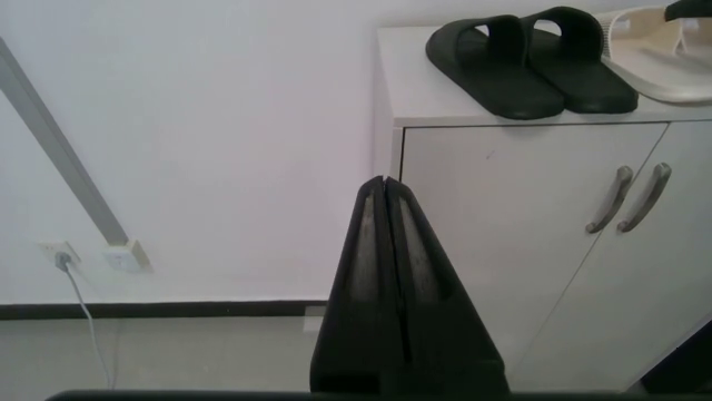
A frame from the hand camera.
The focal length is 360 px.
**Question:** How far back from the lens is the point at (x=27, y=65) (centimetres)? A rough figure will do. Digits only.
**Answer:** 45

**Question:** How far into the scene is the point at (x=565, y=244), counting from the camera (centimetres)? A rough figure will do. Digits only.
**Answer:** 35

**Question:** ok so the point at (x=560, y=323) and the point at (x=127, y=217), which one is further away from the camera in this shot
**Answer:** point at (x=127, y=217)

